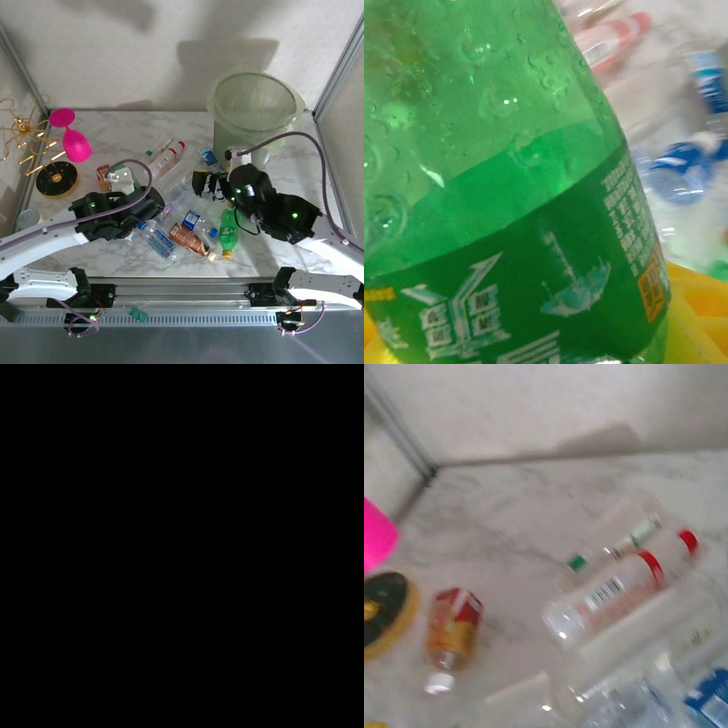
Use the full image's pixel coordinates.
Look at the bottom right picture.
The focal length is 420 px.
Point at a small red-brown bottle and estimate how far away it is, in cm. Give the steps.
Pixel: (452, 626)
Edge pixels: (435, 694), (462, 589)
Span in pixels = √((462 - 435)² + (694 - 589)²) = 108 px
Real span ≈ 13.3 cm
Depth = focal length · real span / span in pixels = 420 · 13.3 / 108 = 51.7 cm
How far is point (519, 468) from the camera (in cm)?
76.6
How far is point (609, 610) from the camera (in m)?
0.463
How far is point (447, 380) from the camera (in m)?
0.699
